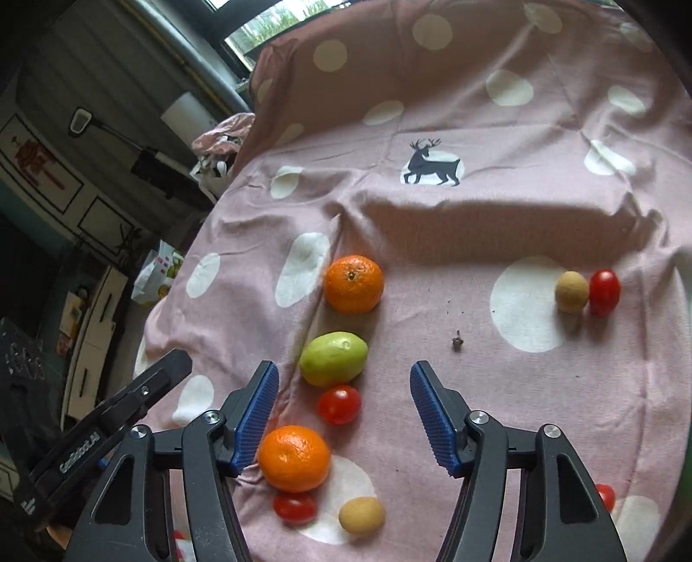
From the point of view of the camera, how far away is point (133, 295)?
784mm

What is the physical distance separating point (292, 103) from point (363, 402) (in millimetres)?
525

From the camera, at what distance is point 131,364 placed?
45.56 inches

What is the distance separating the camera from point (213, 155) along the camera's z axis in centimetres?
51.6

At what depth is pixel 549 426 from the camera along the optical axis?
0.207 ft

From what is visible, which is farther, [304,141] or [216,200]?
[216,200]

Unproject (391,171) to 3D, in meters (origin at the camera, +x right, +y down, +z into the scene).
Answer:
(0.049, -0.134, 0.261)

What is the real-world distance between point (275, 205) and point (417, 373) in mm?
291

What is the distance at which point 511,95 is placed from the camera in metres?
0.21

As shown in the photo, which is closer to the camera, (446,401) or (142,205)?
(446,401)

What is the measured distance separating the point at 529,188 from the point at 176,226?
6.839ft

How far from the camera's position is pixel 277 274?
9.66 inches

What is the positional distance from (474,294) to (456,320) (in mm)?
22

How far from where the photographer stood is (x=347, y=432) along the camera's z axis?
16.2 centimetres

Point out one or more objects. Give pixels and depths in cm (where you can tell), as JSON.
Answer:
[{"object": "red tomato", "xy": [604, 292]}, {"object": "cherry tomato", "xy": [340, 404], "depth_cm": 15.3}, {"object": "small tan fruit", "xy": [361, 515], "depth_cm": 11.2}, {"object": "green fruit", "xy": [334, 358], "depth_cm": 16.2}, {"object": "pink polka-dot cloth", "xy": [498, 225], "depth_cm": 16.1}]

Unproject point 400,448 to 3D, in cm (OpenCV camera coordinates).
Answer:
(3.4, 9.3, 14.3)

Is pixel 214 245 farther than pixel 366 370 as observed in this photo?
Yes

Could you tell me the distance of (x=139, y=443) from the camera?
55 millimetres
